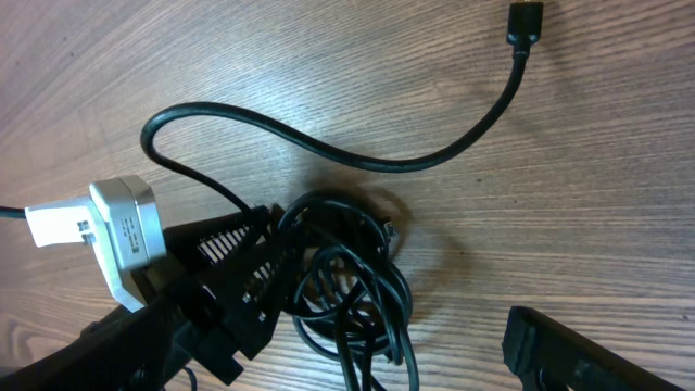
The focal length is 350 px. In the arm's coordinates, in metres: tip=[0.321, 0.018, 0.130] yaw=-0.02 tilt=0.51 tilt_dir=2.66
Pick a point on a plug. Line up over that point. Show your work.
Plug: at (522, 36)
Where the gripper would land: (448, 208)
Offset right in the image ~ 0.033 m
Offset up in the image ~ 0.093 m
Image right, in the arm's axes = (cos(yaw), sin(yaw)) = (cos(-0.02), sin(-0.02)) = (1.000, -0.020)
Image up, in the arm's axes = (-sin(yaw), cos(yaw)) = (0.020, 1.000)
Move = offset right * image right + offset up * image up = 0.033 * (1.000, -0.020) + 0.093 * (0.020, 1.000) = (0.035, 0.092) m
New position = tip + move = (0.321, 0.018) + (0.035, 0.092) = (0.356, 0.110) m
Length of the move = sqrt(0.035**2 + 0.092**2) = 0.098 m
Lined up already (within 0.02 m)? 0.098 >= 0.02, so no
